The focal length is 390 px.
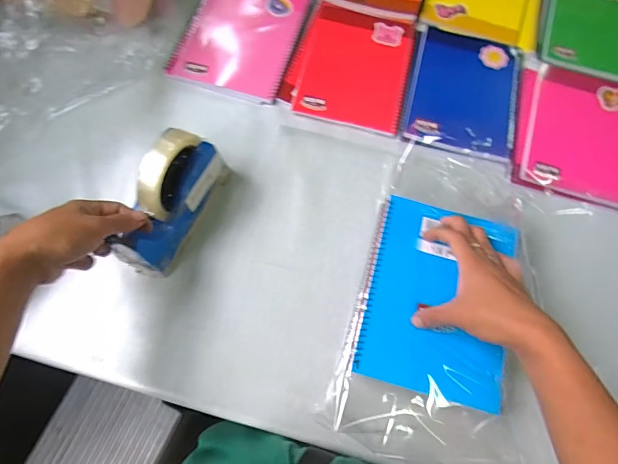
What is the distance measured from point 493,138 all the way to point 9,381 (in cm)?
92.7

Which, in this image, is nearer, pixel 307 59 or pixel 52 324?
pixel 52 324

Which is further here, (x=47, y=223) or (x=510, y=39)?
(x=510, y=39)

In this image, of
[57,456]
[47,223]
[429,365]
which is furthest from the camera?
[57,456]

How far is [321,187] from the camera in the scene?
51.0cm

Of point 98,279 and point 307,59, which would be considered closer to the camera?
point 98,279

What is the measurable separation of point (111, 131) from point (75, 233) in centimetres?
23.9

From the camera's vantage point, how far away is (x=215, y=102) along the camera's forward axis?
0.54 meters

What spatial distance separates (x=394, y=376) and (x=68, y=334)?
0.37 meters

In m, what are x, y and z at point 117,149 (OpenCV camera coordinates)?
(-0.255, -0.109, 0.516)

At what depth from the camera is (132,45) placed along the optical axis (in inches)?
21.86

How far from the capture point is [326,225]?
0.50m

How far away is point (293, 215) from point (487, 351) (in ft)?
0.86

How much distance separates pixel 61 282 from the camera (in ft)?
1.59

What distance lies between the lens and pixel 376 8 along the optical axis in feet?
1.98

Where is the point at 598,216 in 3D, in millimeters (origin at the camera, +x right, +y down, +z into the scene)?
(369, -20, 501)

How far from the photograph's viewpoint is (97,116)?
20.75 inches

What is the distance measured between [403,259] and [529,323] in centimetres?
13.8

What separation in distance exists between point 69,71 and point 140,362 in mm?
408

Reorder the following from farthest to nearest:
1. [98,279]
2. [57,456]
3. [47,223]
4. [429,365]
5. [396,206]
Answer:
[57,456] > [98,279] > [396,206] > [429,365] > [47,223]

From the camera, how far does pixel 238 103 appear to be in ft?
1.78

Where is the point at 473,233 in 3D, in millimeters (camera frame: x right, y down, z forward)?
(175, 2, 416)

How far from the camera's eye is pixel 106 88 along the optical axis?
1.796 ft
